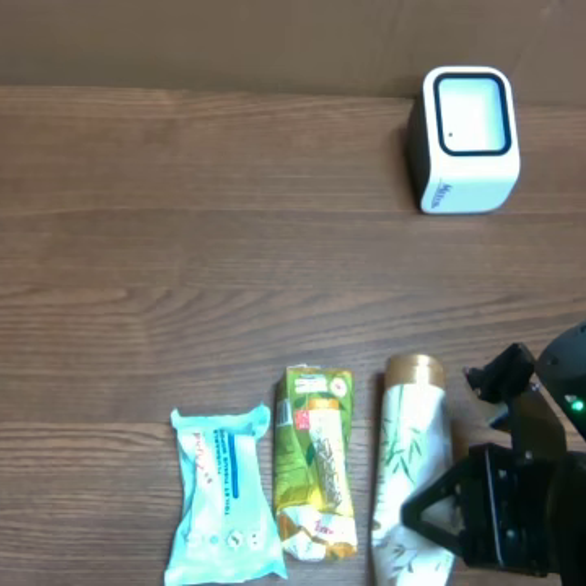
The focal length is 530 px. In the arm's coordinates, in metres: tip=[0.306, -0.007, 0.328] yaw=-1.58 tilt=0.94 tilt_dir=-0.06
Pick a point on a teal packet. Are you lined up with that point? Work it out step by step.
Teal packet: at (225, 552)
Where the gripper would land, going straight down: (225, 546)
Gap right in the picture ≈ 0.000 m
Gap up in the picture ≈ -0.004 m
Picture right, in the arm's axes = (cos(yaw), sin(yaw)) = (cos(-1.58), sin(-1.58)) = (-0.009, -1.000)
Picture up, in the arm's axes = (-sin(yaw), cos(yaw)) = (1.000, -0.009)
Move = gap right × picture right + gap up × picture up = 0.000 × (-0.009, -1.000) + (-0.004) × (1.000, -0.009) = (-0.004, 0.000) m
Target = tip + move = (0.306, -0.007) + (-0.004, 0.000) = (0.302, -0.007) m
Length of the move = √((-0.004)² + 0.000²) = 0.004 m
Lined up (within 0.02 m)? 0.004 < 0.02, so yes
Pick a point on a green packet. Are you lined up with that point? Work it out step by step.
Green packet: at (316, 391)
Where the gripper would land, going straight down: (225, 546)
Gap right in the picture ≈ 0.063 m
Gap up in the picture ≈ 0.107 m
Picture right, in the arm's axes = (cos(yaw), sin(yaw)) = (cos(-1.58), sin(-1.58)) = (-0.009, -1.000)
Picture up, in the arm's axes = (-sin(yaw), cos(yaw)) = (1.000, -0.009)
Move = gap right × picture right + gap up × picture up = 0.063 × (-0.009, -1.000) + 0.107 × (1.000, -0.009) = (0.106, -0.064) m
Target = tip + move = (0.306, -0.007) + (0.106, -0.064) = (0.412, -0.071) m
Length of the move = √(0.106² + (-0.064)²) = 0.124 m
Lined up (within 0.02 m)? 0.124 ≥ 0.02, so no
